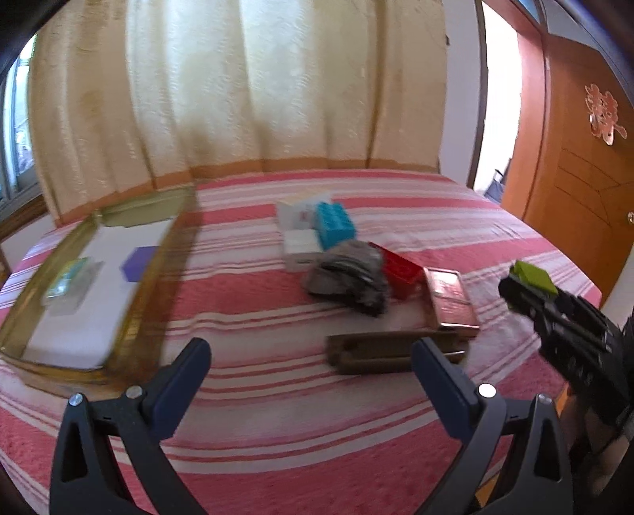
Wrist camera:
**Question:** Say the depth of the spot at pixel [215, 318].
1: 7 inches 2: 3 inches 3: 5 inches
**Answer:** 1

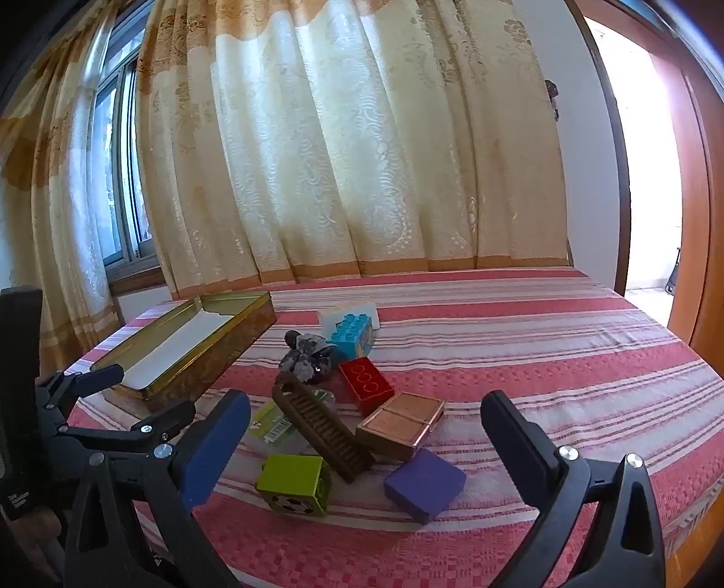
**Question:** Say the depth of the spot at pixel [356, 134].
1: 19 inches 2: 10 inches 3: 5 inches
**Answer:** 1

